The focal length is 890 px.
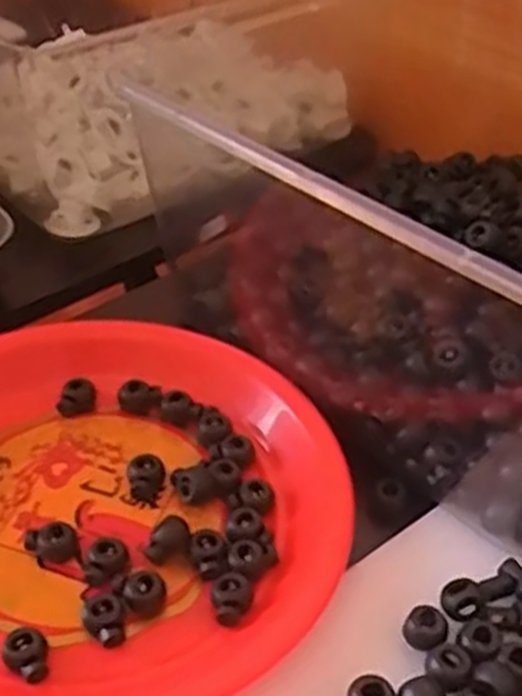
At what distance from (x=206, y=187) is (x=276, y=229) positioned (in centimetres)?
9.2

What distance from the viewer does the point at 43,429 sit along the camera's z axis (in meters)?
0.439

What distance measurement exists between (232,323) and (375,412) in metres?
0.098

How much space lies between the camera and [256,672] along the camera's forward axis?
12.77 inches

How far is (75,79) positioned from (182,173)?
10.6 cm

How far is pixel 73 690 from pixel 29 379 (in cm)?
17.5

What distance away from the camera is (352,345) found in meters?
0.444

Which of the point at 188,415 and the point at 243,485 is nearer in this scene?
the point at 243,485

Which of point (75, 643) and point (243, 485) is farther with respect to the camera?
point (243, 485)

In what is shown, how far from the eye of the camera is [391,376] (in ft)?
1.400

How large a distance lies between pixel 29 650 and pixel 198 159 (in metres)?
0.365

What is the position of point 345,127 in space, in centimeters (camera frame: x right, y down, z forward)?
(6.2, -16.1, 66.6)

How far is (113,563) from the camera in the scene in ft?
1.199

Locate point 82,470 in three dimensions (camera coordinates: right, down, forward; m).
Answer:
(-0.086, 0.059, 0.419)

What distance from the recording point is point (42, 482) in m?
0.412

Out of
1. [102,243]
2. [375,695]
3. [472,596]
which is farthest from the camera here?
[102,243]

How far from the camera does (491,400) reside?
0.422m

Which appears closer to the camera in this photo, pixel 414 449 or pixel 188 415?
pixel 414 449

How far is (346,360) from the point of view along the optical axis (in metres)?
0.441

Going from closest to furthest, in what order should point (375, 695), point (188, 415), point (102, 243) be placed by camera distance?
point (375, 695)
point (188, 415)
point (102, 243)

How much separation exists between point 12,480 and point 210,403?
10.5 centimetres

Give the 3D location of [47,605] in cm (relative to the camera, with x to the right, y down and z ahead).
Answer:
(-8.8, 10.7, 35.9)

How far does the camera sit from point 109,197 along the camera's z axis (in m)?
0.575
